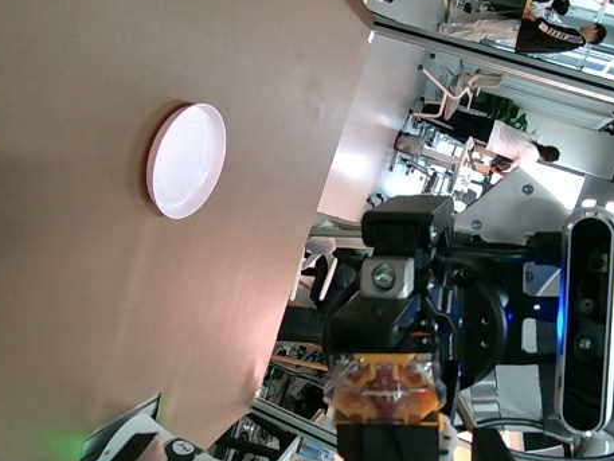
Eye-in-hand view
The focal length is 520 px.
The pink plate located at x=186, y=159 and the point located at x=383, y=418: distance? The distance is about 74.3 cm.
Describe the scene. The view is turned sideways, with a broad brownish tabletop on the left holding a single round, shallow, pale item. Black robotic hardware with orange parts and a camera-like bar with a blue light fills the lower right. Behind it is a bright indoor space with people, chairs and desks.
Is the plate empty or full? Empty
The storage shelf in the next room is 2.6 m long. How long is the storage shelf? The storage shelf is 2.6 m long.
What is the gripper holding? The gripper doesn't appear to be holding anything.
